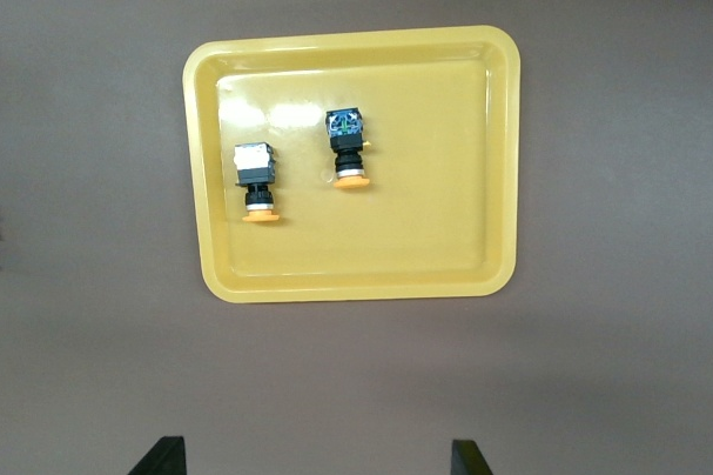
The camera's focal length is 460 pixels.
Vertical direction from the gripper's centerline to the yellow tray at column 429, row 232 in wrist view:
Up.
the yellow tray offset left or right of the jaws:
98 millimeters right.
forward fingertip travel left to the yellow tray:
349 millimeters.
